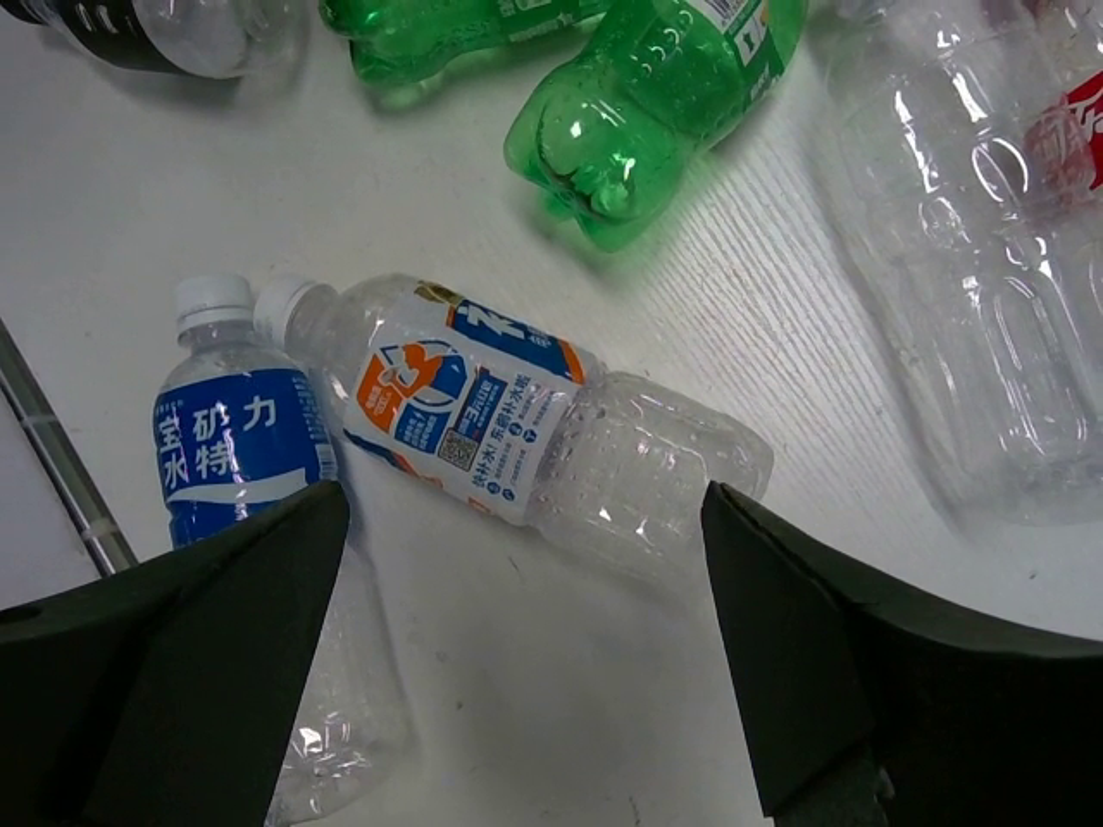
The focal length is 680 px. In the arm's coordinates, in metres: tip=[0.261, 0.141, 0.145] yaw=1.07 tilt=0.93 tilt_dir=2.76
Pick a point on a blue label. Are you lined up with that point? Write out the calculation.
Blue label: pixel (243, 440)
Going straight down, the gripper lands at: (567, 482)
Offset right in the image ≈ -0.120 m
Offset up in the image ≈ 0.013 m
Image right, in the arm's axes = (cos(yaw), sin(yaw)) = (cos(1.07), sin(1.07)) = (0.480, 0.877)
Image up, in the arm's axes = (-sin(yaw), cos(yaw)) = (-0.877, 0.480)
Move = offset right · image right + offset up · image up = -0.120 · (0.480, 0.877) + 0.013 · (-0.877, 0.480) = (-0.069, -0.099) m
New position = tip + move = (0.261, 0.141) + (-0.069, -0.099) = (0.192, 0.042) m
Distance to move = √((-0.069)² + (-0.099)²) = 0.121 m
Lined up (within 0.02 m)? 0.121 ≥ 0.02, so no
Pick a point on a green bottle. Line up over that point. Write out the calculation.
Green bottle: pixel (667, 76)
Going straight down, the gripper lands at: (567, 482)
Offset right in the image ≈ 0.033 m
Offset up in the image ≈ 0.132 m
Image right, in the arm's axes = (cos(yaw), sin(yaw)) = (cos(1.07), sin(1.07)) = (0.480, 0.877)
Image up, in the arm's axes = (-sin(yaw), cos(yaw)) = (-0.877, 0.480)
Move = offset right · image right + offset up · image up = 0.033 · (0.480, 0.877) + 0.132 · (-0.877, 0.480) = (-0.100, 0.092) m
New position = tip + move = (0.261, 0.141) + (-0.100, 0.092) = (0.161, 0.233) m
Distance to move = √((-0.100)² + 0.092²) = 0.136 m
Already lined up (within 0.02 m)? 0.136 ≥ 0.02, so no
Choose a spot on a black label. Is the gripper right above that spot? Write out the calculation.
Black label: pixel (109, 30)
Going straight down, the gripper lands at: (567, 482)
Offset right in the image ≈ -0.183 m
Offset up in the image ≈ 0.174 m
Image right, in the arm's axes = (cos(yaw), sin(yaw)) = (cos(1.07), sin(1.07)) = (0.480, 0.877)
Image up, in the arm's axes = (-sin(yaw), cos(yaw)) = (-0.877, 0.480)
Move = offset right · image right + offset up · image up = -0.183 · (0.480, 0.877) + 0.174 · (-0.877, 0.480) = (-0.240, -0.077) m
New position = tip + move = (0.261, 0.141) + (-0.240, -0.077) = (0.021, 0.064) m
Distance to move = √((-0.240)² + (-0.077)²) = 0.252 m
Lined up (within 0.02 m)? 0.252 ≥ 0.02, so no
